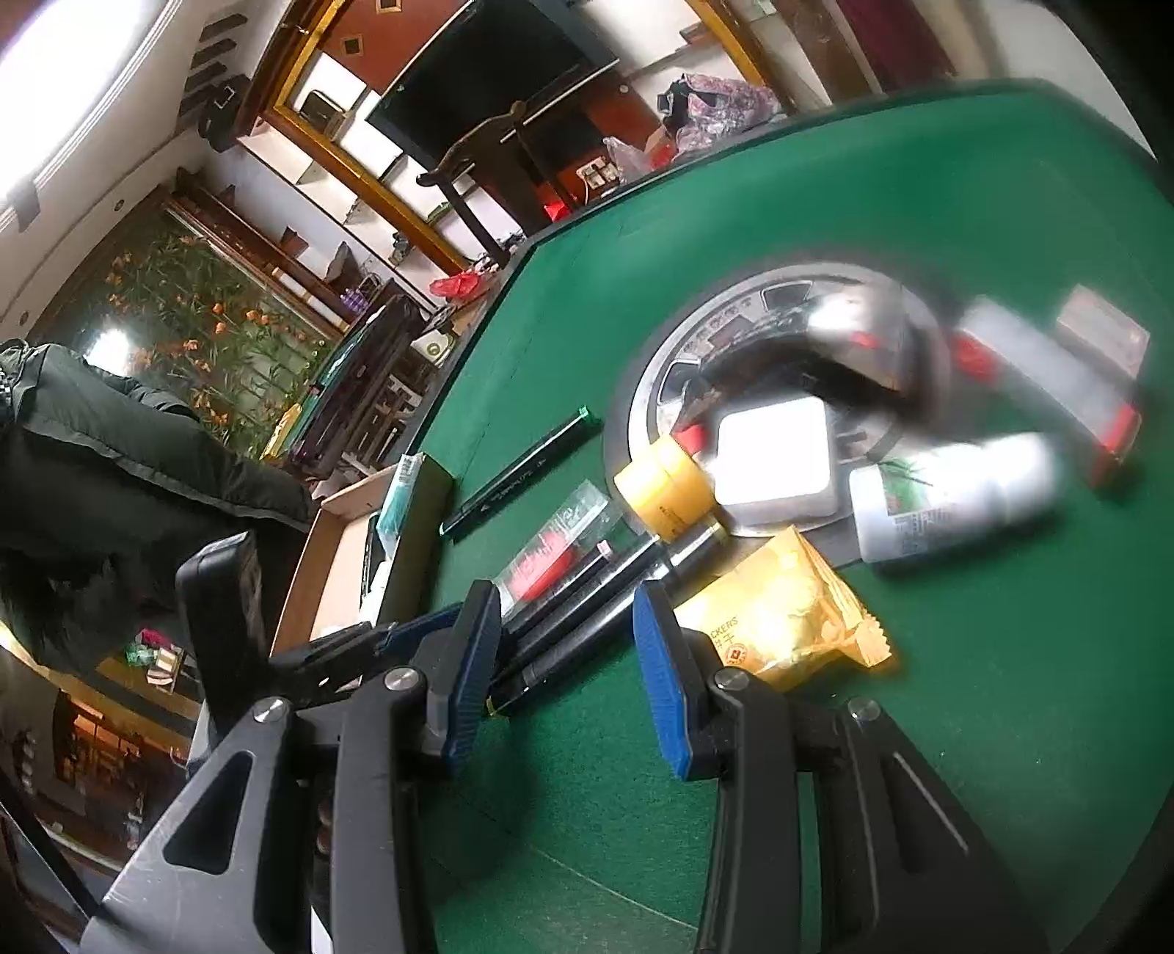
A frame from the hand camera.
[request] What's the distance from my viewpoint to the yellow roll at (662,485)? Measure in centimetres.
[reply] I'd say 18.1 centimetres.
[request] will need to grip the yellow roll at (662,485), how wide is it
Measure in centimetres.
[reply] 3.1 centimetres wide.
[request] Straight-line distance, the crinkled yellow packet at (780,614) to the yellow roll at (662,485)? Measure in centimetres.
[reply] Around 7.3 centimetres.
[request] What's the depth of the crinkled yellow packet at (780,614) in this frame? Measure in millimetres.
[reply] About 128 millimetres from the camera.
